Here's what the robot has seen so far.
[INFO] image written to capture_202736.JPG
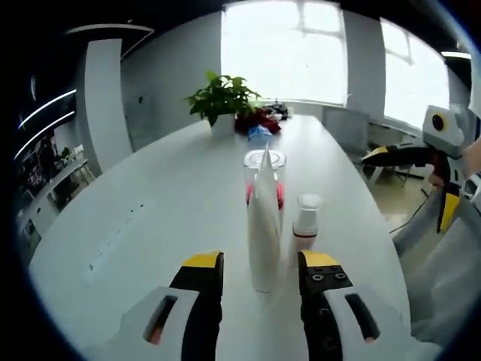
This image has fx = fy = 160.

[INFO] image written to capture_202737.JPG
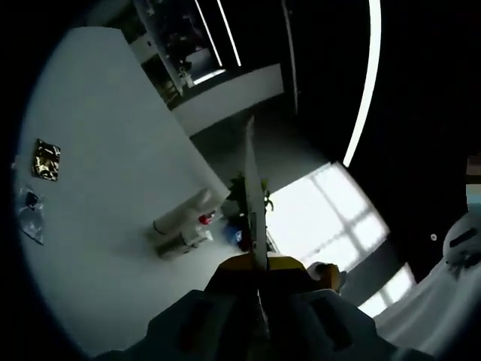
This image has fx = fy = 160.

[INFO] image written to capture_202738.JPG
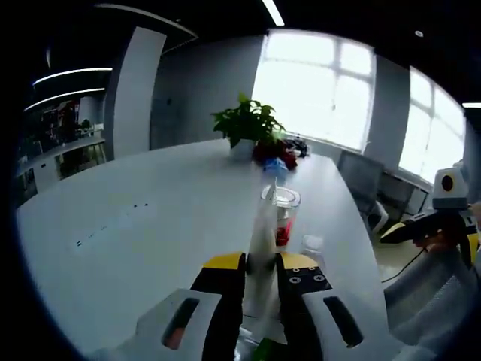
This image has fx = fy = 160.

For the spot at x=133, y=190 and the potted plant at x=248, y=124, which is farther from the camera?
The potted plant at x=248, y=124
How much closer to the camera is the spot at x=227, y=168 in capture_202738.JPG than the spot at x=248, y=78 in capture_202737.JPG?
157.6cm
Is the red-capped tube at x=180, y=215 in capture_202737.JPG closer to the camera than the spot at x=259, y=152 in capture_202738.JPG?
Yep
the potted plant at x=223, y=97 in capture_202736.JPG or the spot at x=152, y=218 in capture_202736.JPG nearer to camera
The spot at x=152, y=218 in capture_202736.JPG
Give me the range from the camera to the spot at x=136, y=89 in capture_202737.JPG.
45.1cm
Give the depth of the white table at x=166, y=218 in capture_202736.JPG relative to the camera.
30.6cm
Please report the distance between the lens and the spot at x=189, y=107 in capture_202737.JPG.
229.8cm
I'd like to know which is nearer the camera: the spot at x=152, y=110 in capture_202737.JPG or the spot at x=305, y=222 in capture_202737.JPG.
The spot at x=152, y=110 in capture_202737.JPG
